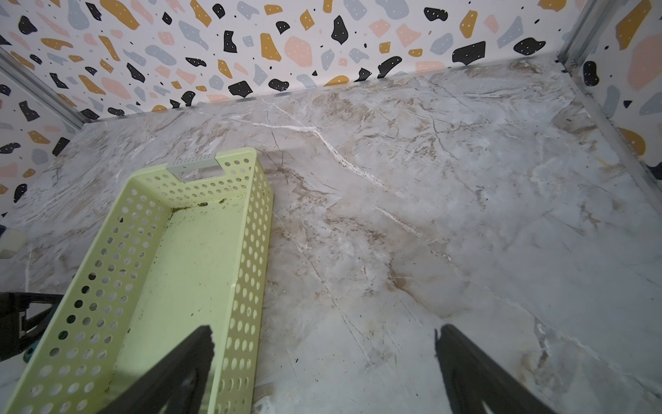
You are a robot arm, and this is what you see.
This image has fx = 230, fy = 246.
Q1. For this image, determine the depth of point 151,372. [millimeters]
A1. 69 mm

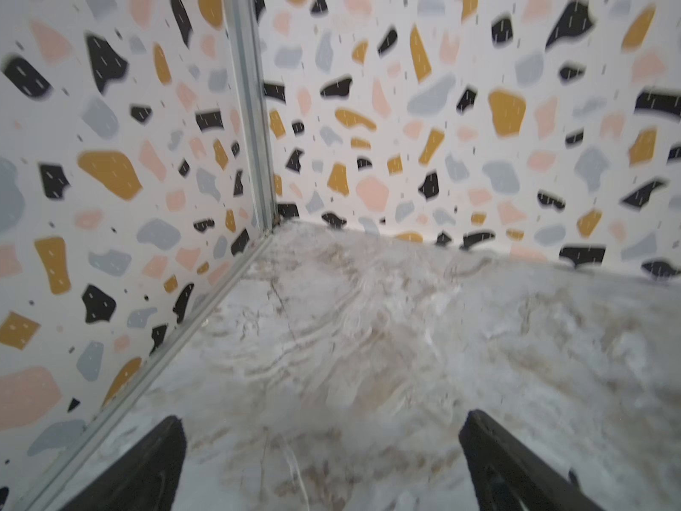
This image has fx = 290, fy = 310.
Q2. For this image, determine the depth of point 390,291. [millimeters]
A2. 373 mm

